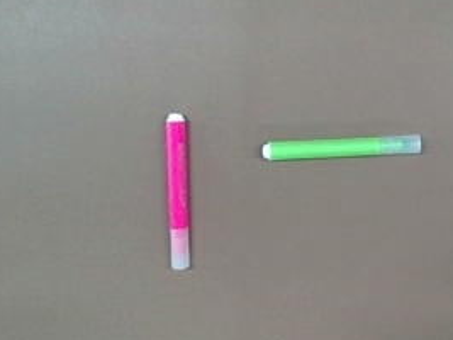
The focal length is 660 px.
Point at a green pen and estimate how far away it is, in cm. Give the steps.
Location: (406, 143)
Endpoints: (262, 151), (421, 144)
Size in pixels = √((421 − 262)² + (151 − 144)²) = 159 px
Actual size ≈ 13.5 cm
Depth = focal length × actual size ÷ size in pixels = 660 × 13.5 ÷ 159 = 56.0 cm
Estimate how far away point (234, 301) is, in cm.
58.0
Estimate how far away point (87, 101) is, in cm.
55.5
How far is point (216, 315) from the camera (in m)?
0.582
